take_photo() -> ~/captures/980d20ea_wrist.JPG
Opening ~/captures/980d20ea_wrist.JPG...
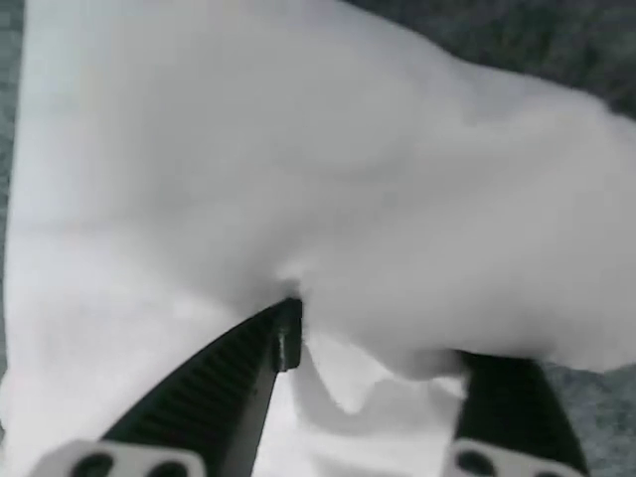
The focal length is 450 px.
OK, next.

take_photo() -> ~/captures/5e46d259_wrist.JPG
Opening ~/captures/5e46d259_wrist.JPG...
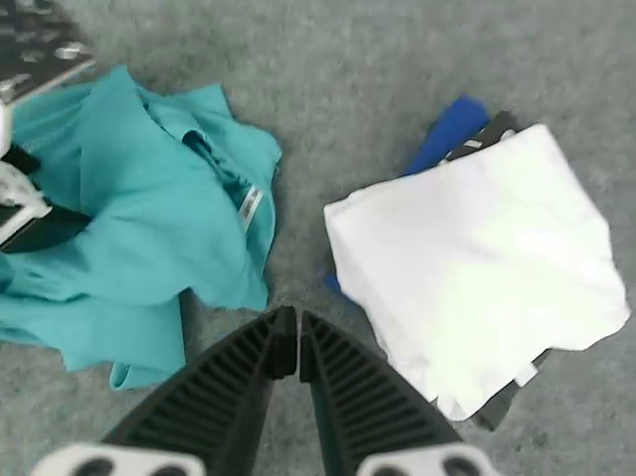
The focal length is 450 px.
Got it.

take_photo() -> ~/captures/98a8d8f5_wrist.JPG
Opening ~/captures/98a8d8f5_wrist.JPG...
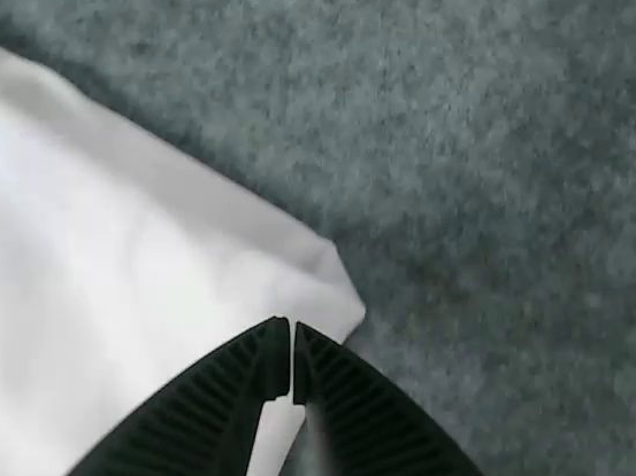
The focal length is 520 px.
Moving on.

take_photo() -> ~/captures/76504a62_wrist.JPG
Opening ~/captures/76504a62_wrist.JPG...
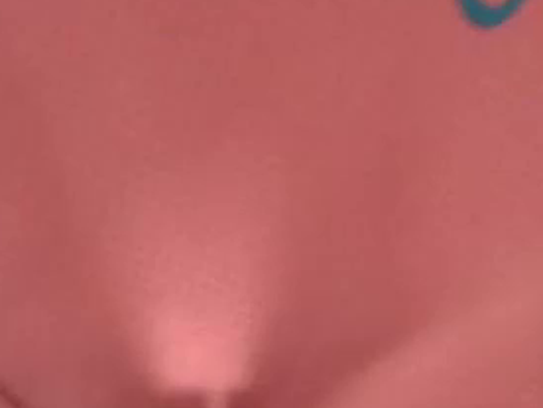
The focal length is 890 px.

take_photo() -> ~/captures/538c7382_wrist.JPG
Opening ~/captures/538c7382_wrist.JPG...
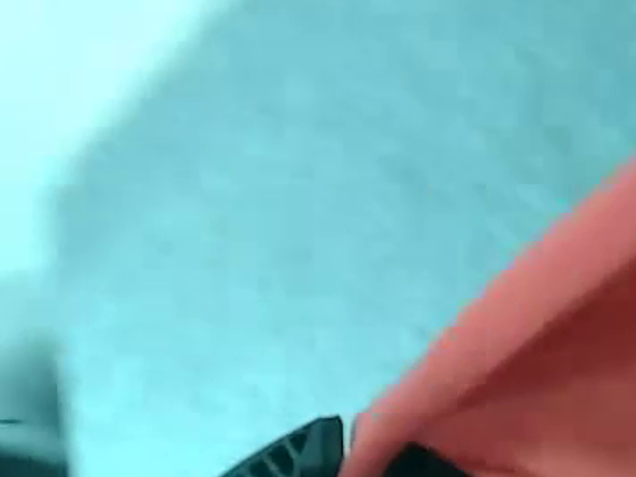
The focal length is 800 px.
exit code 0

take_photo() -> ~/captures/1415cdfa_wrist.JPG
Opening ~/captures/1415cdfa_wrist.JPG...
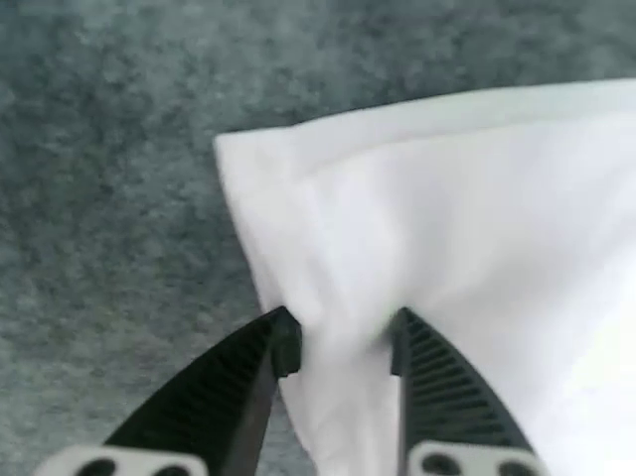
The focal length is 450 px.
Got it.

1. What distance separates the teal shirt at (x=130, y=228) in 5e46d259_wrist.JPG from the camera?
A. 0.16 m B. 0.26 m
B.
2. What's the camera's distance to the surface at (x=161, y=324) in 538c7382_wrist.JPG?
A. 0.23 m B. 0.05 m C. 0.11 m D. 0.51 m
D.
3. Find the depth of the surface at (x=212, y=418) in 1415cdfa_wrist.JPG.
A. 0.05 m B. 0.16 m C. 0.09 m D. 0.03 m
C.
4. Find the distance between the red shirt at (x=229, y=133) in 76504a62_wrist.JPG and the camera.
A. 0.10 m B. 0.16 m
A.
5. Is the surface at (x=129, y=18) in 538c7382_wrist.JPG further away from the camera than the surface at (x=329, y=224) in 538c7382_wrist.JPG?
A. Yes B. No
A.
